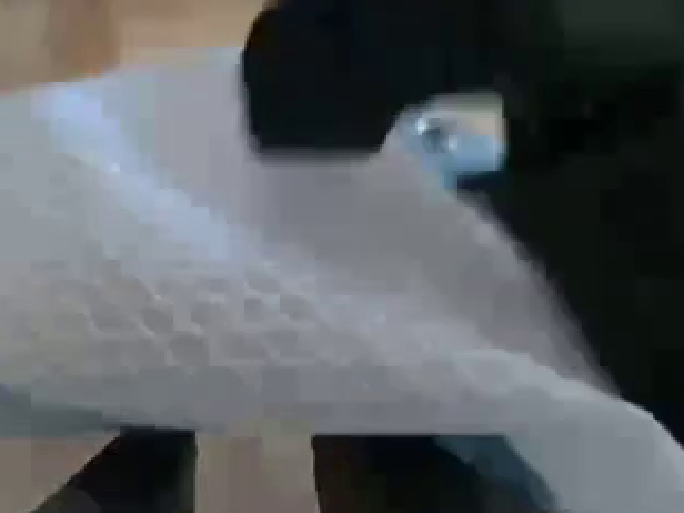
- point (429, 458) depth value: 82 millimetres
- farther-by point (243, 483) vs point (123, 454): 79 millimetres
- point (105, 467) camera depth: 72 millimetres
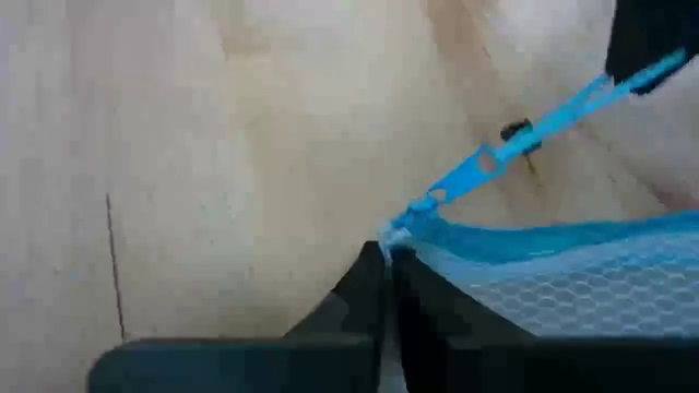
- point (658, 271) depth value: 126 millimetres
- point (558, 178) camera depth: 138 millimetres
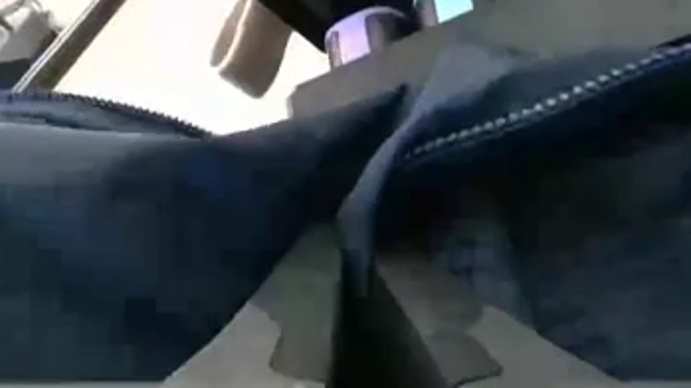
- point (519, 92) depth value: 97 millimetres
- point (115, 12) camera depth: 558 millimetres
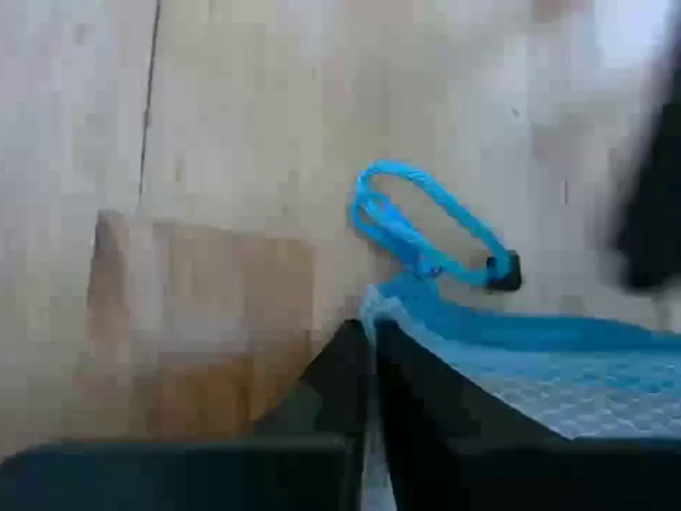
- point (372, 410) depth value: 93 millimetres
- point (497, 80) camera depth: 145 millimetres
